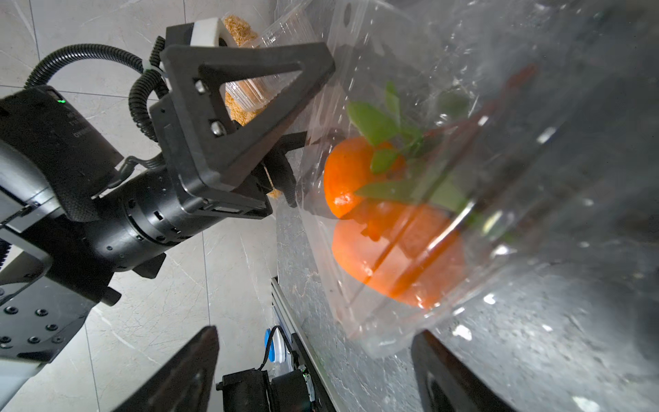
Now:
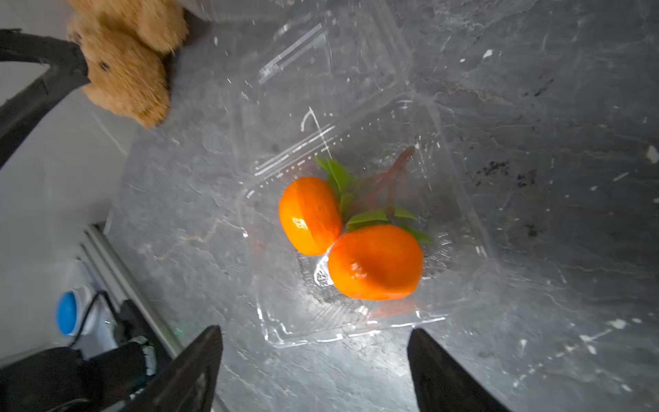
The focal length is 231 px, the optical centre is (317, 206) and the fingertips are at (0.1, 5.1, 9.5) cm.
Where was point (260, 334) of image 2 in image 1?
[372, 365]
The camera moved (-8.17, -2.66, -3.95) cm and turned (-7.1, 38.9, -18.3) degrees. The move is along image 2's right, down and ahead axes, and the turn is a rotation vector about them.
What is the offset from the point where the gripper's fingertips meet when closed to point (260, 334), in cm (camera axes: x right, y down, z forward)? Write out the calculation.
In image 1: (372, 365)
Lens distortion: small
With the camera's turn undone = (372, 365) rotated by (7.1, -38.9, 18.3) degrees = (156, 329)
Shift in x = 156 − 260 = -104 px
Pixels from centre = 156 − 317 = -161 px
Depth = (focal length × move right − pixels from centre × move ahead) / shift = (231 × (-8.17) − (-161) × (-3.95)) / (-104) = (-1887.27 − 635.95) / (-104) = -2523.22 / (-104) = 24.3 cm
Right of the camera ≈ -6.0 cm
Down from the camera ≈ 12.6 cm
Offset = (right, down, depth) − fingertips = (-6.0, 12.6, 24.3) − (0.1, 5.1, 9.5) = (-6.1, 7.5, 14.8) cm
Would closing now pinch that exact spot? no
